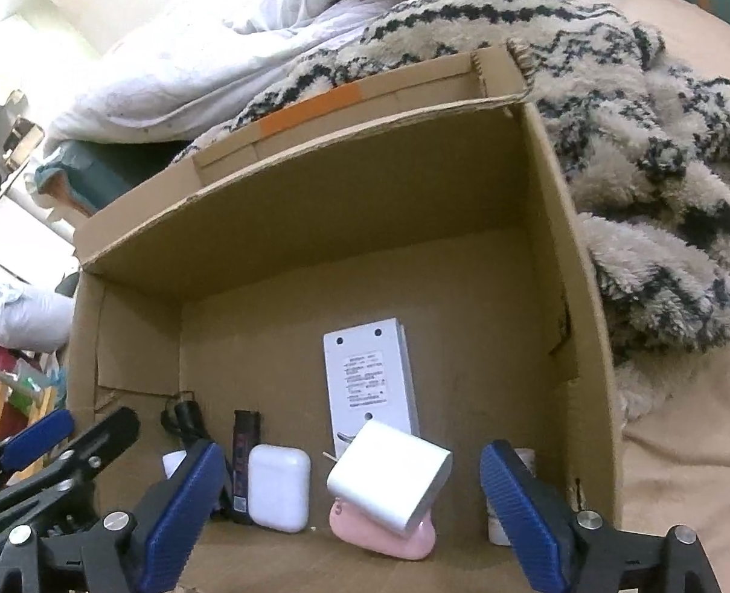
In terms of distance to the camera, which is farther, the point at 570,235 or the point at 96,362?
the point at 96,362

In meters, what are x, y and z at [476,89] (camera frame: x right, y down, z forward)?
(0.091, -0.173, 0.263)

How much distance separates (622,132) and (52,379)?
1967 mm

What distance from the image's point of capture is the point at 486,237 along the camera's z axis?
21.5cm

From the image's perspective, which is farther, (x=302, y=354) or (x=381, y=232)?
(x=302, y=354)

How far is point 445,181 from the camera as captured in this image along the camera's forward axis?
0.561ft

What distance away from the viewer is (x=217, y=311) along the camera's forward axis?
0.28m

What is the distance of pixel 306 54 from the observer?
1.473 ft

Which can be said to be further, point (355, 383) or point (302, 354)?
point (302, 354)

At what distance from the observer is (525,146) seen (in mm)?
140

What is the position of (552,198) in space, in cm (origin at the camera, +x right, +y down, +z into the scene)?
(6.6, -3.7, 11.8)

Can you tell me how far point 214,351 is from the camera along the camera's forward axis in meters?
0.27

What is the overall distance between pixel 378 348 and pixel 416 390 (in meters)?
0.03

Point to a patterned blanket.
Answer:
(660, 169)

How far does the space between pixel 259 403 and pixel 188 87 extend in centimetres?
45.1

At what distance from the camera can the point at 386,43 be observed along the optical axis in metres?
0.32

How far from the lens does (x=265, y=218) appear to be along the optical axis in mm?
192

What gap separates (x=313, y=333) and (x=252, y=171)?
0.386 ft
